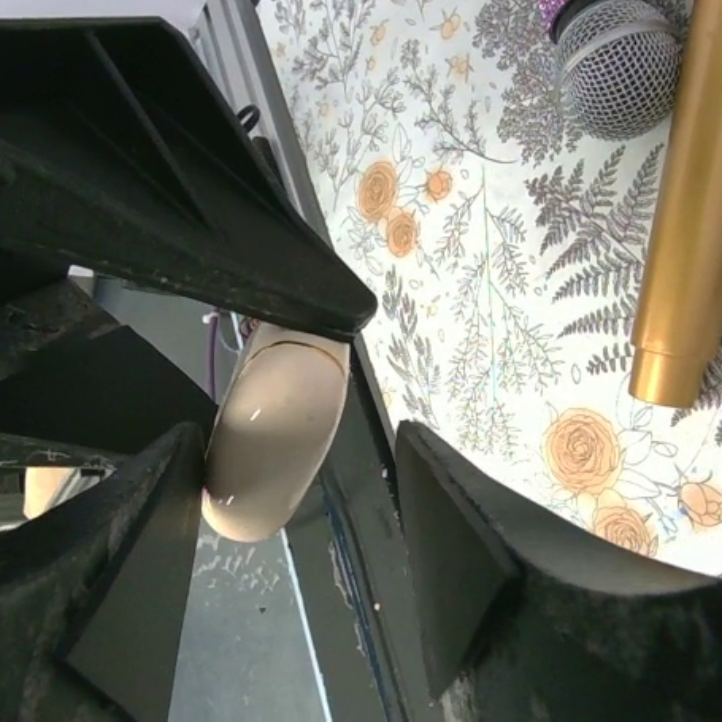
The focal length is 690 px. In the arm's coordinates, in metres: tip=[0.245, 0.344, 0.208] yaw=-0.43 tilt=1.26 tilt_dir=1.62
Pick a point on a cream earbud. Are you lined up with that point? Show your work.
Cream earbud: at (281, 408)
Going straight down, the gripper lands at: (301, 433)
Gap right in the picture ≈ 0.012 m, ignoring height (the point only appears left of the landing spot because of the viewpoint)
Gap up in the picture ≈ 0.005 m
Picture right, in the arm's axes = (cos(yaw), sin(yaw)) = (cos(-0.43), sin(-0.43)) = (0.909, -0.417)
Picture up, in the arm's axes = (-sin(yaw), cos(yaw)) = (0.417, 0.909)
Move = gap right × picture right + gap up × picture up = 0.012 × (0.909, -0.417) + 0.005 × (0.417, 0.909) = (0.013, 0.000) m
Target = tip + move = (0.245, 0.344) + (0.013, 0.000) = (0.258, 0.344) m
Distance to move = √(0.013² + 0.000²) = 0.013 m
Lined up (within 0.02 m)? 0.013 < 0.02, so yes
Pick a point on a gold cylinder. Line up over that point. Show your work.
Gold cylinder: at (702, 257)
Going straight down, the gripper lands at: (301, 433)
Gap right in the picture ≈ 0.005 m
Gap up in the picture ≈ 0.064 m
Picture right, in the arm's axes = (cos(yaw), sin(yaw)) = (cos(-0.43), sin(-0.43)) = (0.909, -0.417)
Picture up, in the arm's axes = (-sin(yaw), cos(yaw)) = (0.417, 0.909)
Move = gap right × picture right + gap up × picture up = 0.005 × (0.909, -0.417) + 0.064 × (0.417, 0.909) = (0.031, 0.056) m
Target = tip + move = (0.245, 0.344) + (0.031, 0.056) = (0.276, 0.400) m
Distance to move = √(0.031² + 0.056²) = 0.064 m
Lined up already (within 0.02 m)? 0.064 ≥ 0.02, so no
